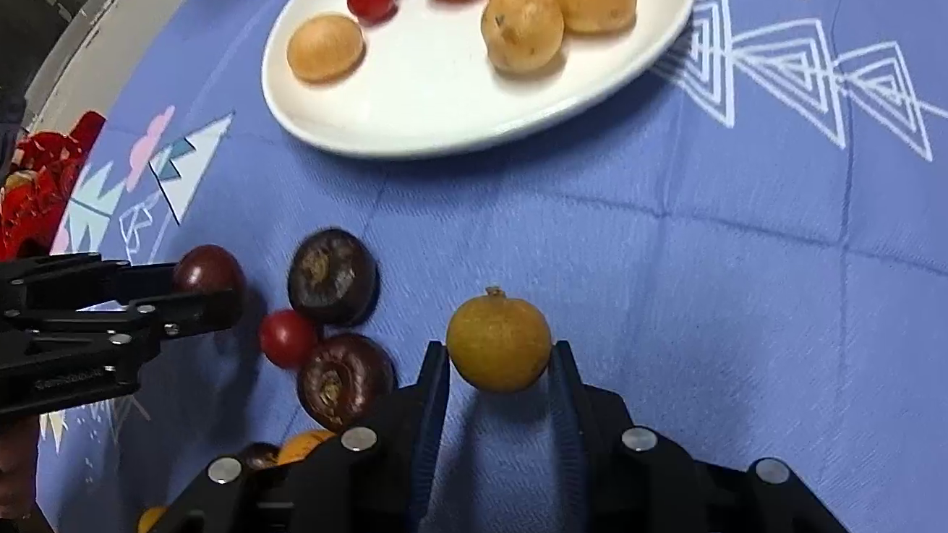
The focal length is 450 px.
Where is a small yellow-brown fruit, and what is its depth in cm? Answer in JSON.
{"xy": [498, 338], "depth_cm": 11.0}
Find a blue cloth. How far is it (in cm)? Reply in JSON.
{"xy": [757, 219], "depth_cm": 15.9}
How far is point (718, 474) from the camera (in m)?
0.068
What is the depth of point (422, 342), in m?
0.176
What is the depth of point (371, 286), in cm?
17.9
